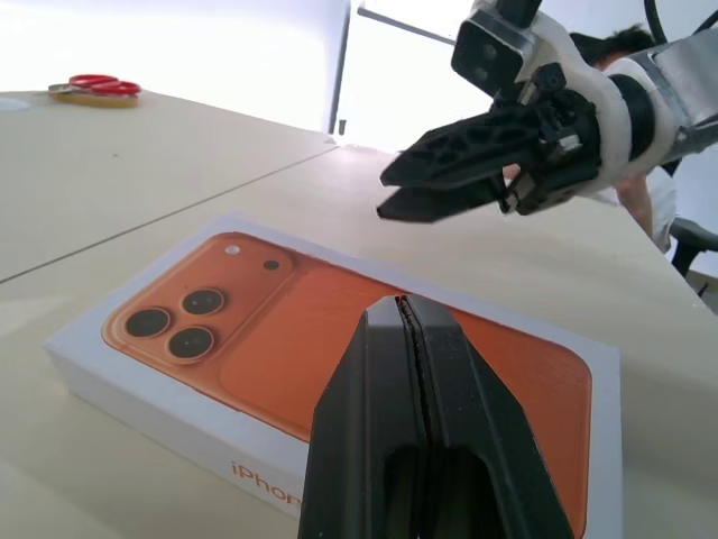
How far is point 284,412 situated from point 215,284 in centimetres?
7.1

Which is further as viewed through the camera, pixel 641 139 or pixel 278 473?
pixel 641 139

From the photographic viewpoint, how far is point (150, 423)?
0.476 feet

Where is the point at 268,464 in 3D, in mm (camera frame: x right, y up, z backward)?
(-26, -54, -125)

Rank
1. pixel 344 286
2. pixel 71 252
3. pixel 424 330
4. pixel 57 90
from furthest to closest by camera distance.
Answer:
pixel 57 90, pixel 71 252, pixel 344 286, pixel 424 330

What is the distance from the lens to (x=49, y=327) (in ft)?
0.638

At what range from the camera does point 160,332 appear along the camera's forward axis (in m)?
0.158

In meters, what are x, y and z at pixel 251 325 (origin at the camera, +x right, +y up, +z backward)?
(-0.041, -0.020, -0.167)

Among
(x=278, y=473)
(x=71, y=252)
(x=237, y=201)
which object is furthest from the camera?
(x=237, y=201)

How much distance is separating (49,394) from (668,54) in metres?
0.323

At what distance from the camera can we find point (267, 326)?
0.549 ft

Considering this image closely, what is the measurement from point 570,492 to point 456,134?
0.154 m

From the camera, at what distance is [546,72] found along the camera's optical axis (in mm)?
205

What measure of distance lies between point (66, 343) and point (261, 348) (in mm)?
67

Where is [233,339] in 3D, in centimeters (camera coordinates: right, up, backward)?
(-4.6, -2.4, -16.0)

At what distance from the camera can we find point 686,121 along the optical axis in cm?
21.9

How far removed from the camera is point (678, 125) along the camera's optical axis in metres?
0.219

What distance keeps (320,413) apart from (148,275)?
0.142 m

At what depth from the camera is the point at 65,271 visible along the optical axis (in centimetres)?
23.5

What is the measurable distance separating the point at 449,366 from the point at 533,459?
0.017 meters

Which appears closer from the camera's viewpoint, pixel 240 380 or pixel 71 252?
pixel 240 380

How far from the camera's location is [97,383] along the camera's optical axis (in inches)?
5.76

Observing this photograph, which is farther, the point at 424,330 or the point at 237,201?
the point at 237,201
